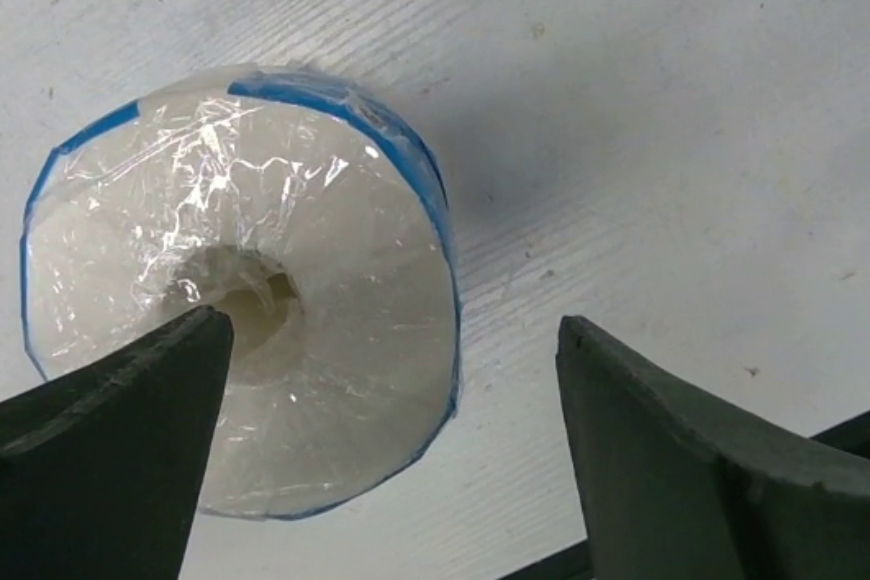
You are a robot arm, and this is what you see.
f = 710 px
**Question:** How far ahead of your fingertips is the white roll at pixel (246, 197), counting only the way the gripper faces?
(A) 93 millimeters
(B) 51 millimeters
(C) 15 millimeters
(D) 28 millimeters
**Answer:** (D) 28 millimeters

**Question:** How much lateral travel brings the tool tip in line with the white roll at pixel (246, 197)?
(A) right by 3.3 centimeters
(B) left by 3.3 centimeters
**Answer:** (B) left by 3.3 centimeters

